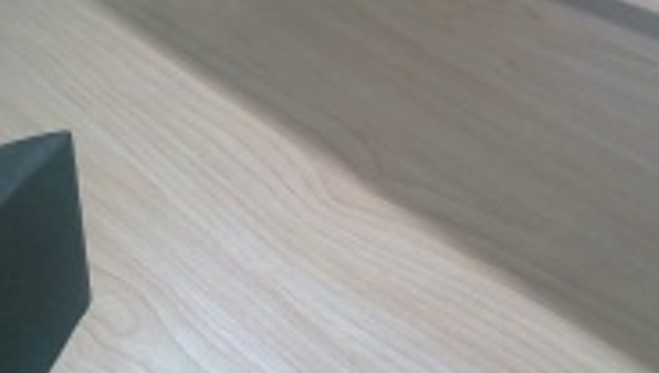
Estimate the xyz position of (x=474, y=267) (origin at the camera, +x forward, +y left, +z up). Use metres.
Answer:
(0.339, -0.063, -0.034)

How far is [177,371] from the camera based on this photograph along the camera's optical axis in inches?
12.11

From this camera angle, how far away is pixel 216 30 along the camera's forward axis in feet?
1.75

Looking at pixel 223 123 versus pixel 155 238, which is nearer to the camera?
pixel 155 238

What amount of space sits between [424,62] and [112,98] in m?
0.19

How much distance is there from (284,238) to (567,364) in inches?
5.33

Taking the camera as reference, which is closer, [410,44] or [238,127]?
[238,127]

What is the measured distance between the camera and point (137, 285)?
0.34 metres

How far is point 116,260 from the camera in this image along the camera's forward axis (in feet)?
1.17

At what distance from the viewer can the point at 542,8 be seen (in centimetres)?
53.4

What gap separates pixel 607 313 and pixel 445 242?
0.07 metres

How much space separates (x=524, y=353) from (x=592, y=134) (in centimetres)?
15.6

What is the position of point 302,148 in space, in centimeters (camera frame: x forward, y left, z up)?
(41.8, 1.4, 2.1)

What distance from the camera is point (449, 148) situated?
40.9 cm

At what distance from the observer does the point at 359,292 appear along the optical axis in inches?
13.09

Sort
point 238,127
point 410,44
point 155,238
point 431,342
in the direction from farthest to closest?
point 410,44 > point 238,127 > point 155,238 > point 431,342

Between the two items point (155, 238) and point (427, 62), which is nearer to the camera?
point (155, 238)

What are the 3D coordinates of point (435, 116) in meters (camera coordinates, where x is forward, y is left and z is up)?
(0.433, -0.060, 0.040)

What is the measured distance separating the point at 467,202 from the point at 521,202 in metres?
0.03

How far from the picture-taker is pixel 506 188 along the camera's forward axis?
0.38 metres

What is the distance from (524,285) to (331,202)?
0.334ft

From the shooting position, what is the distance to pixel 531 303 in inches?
12.61

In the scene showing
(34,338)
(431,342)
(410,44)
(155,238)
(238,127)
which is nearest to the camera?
(34,338)
